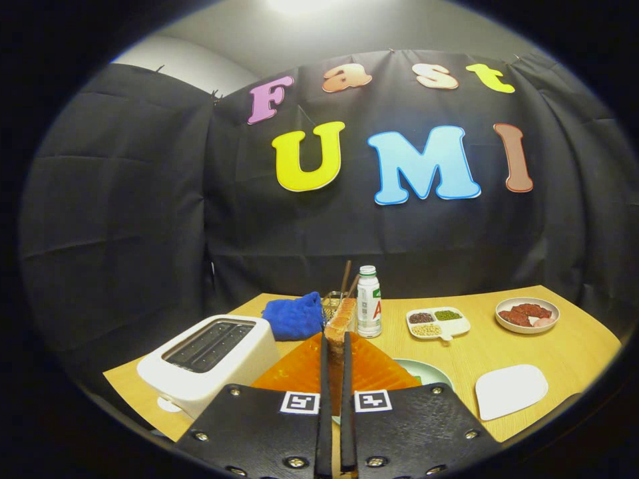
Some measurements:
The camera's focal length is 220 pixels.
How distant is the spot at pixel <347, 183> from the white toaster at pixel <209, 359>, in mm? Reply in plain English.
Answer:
roughly 696 mm
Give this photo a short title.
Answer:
Gripper at a breakfast table
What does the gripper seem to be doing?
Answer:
It seems to be handling a slice of bread near a toaster.
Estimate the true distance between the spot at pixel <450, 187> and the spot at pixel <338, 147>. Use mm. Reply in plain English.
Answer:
Looks like 424 mm.
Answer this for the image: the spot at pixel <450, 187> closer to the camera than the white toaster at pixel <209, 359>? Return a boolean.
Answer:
false
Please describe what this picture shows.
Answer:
A gripper reaches over a wooden table holding a white toaster, a blue cloth, a bottle and dishes of food, with colourful letters on a black curtain behind.
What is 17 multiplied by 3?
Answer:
Fifty-one
